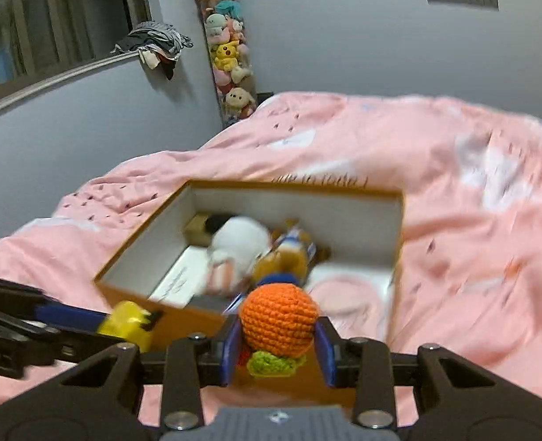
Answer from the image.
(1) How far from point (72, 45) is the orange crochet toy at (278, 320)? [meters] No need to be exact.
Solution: 1.9 m.
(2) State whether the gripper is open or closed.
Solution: The gripper is partly open, with its fingers on either side of an orange crocheted item.
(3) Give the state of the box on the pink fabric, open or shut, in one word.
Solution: Open
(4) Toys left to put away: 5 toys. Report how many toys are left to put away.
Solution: There are 5 toys left to put away.
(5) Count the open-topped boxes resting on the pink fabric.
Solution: One box.
